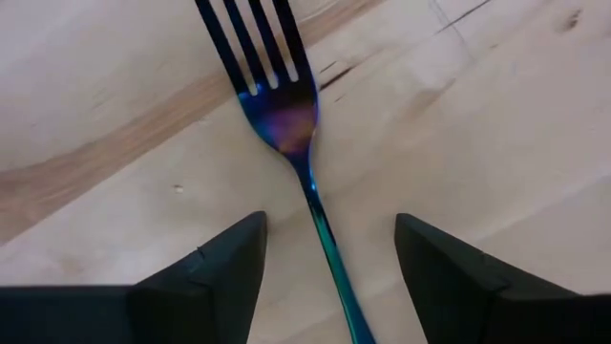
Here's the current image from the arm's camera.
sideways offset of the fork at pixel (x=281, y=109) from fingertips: Left by 2 cm
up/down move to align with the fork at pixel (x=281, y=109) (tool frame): Up by 4 cm
